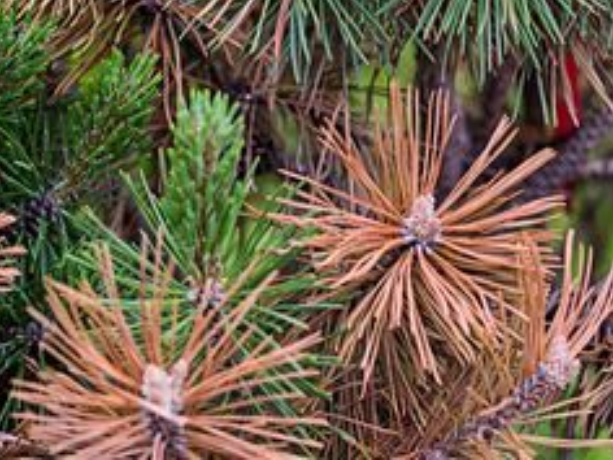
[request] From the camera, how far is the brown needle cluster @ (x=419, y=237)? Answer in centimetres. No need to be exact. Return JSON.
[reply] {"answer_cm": 75}
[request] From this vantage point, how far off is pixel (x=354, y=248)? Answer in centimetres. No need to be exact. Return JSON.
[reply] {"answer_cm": 75}
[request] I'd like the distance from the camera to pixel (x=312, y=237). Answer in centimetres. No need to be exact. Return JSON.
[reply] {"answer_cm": 76}
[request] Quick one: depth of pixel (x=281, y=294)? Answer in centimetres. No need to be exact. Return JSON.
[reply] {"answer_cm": 77}
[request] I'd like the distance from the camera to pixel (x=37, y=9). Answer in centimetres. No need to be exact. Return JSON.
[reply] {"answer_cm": 82}
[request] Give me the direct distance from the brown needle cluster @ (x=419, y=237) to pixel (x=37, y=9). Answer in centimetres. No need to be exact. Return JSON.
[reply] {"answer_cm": 16}
